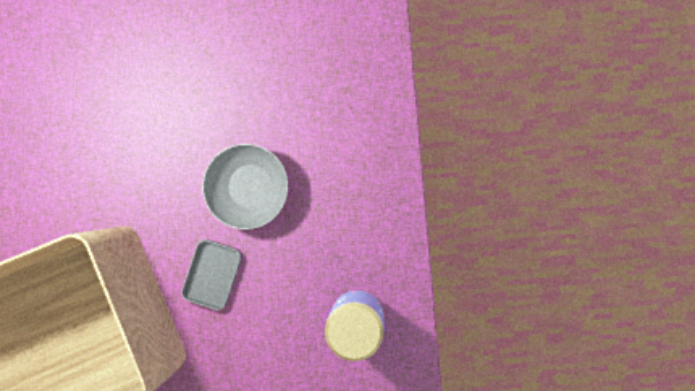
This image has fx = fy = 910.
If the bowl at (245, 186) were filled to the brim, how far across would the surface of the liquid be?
4 inches
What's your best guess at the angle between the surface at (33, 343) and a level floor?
0 degrees
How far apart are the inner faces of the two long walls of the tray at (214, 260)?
2 inches
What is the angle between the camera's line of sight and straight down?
3 degrees
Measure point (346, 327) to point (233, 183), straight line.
10 inches
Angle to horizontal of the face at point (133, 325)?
90 degrees
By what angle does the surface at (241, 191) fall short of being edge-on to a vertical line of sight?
90 degrees
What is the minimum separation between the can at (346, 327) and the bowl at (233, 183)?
5 inches
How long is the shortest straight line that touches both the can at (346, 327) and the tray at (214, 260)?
5 inches
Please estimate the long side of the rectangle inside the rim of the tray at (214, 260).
3 inches
